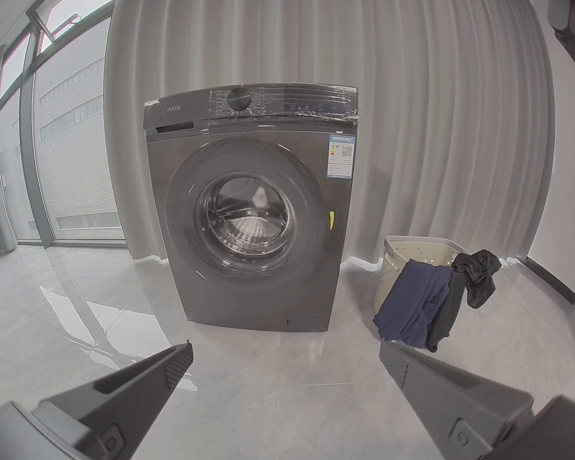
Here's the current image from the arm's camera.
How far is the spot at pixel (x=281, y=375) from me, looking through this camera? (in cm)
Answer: 57.2 centimeters
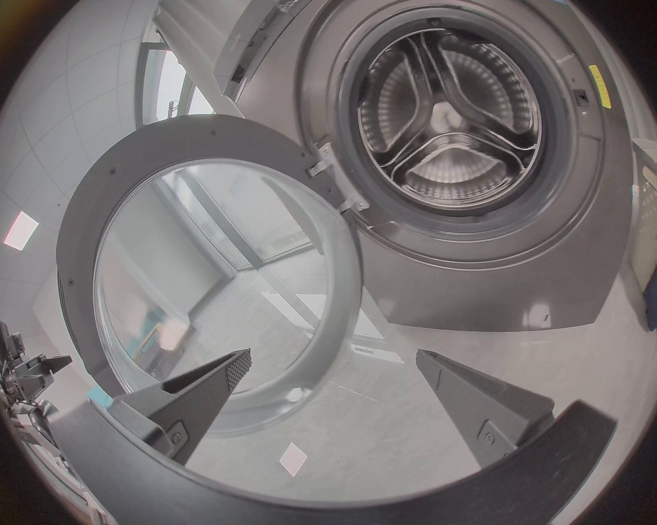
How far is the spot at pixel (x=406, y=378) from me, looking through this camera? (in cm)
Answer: 39.5 centimeters
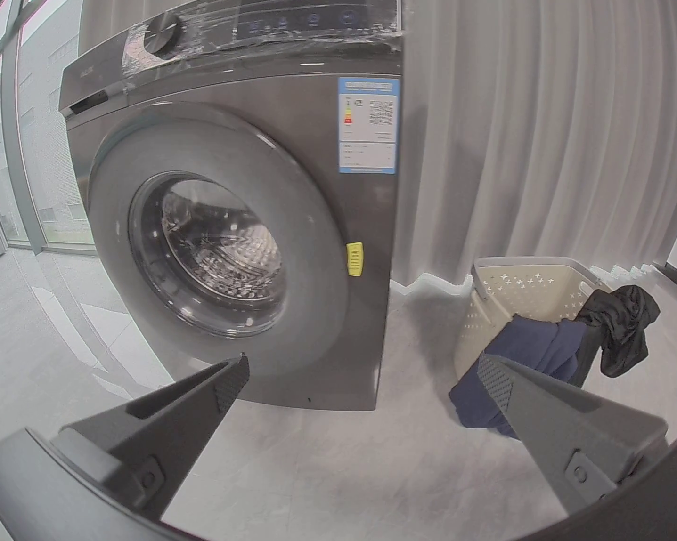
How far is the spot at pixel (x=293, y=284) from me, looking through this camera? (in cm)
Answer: 35.0 centimeters
